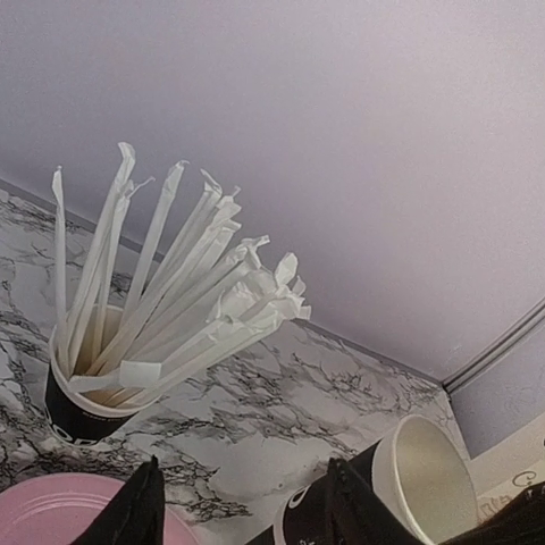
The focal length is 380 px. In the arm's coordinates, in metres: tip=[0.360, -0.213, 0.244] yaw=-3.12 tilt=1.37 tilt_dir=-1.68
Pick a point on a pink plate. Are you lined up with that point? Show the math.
Pink plate: pixel (48, 510)
Going straight down, the gripper lands: below the image
Error right in the image ≈ -0.026 m
Error up in the image ≈ 0.032 m
Image right, in the arm's axes = (cos(yaw), sin(yaw)) = (cos(-3.12), sin(-3.12)) = (-1.000, -0.022)
Image up, in the arm's axes = (-sin(yaw), cos(yaw)) = (0.022, -1.000)
Move = error right × image right + error up × image up = -0.026 × (-1.000, -0.022) + 0.032 × (0.022, -1.000) = (0.027, -0.031) m
New position = tip + move = (0.360, -0.213) + (0.027, -0.031) = (0.387, -0.244) m
Length of the move = √(0.027² + (-0.031)²) = 0.041 m
Lined up (within 0.02 m)? 0.041 ≥ 0.02, so no
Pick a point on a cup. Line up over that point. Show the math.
Cup: pixel (78, 420)
Going straight down, the gripper lands: below the image
Error right in the image ≈ -0.027 m
Error up in the image ≈ 0.088 m
Image right, in the arm's axes = (cos(yaw), sin(yaw)) = (cos(-3.12), sin(-3.12)) = (-1.000, -0.022)
Image up, in the arm's axes = (-sin(yaw), cos(yaw)) = (0.022, -1.000)
Move = error right × image right + error up × image up = -0.027 × (-1.000, -0.022) + 0.088 × (0.022, -1.000) = (0.029, -0.087) m
New position = tip + move = (0.360, -0.213) + (0.029, -0.087) = (0.389, -0.300) m
Length of the move = √(0.029² + (-0.087)²) = 0.092 m
Lined up to begin with (within 0.02 m)? 0.092 ≥ 0.02, so no
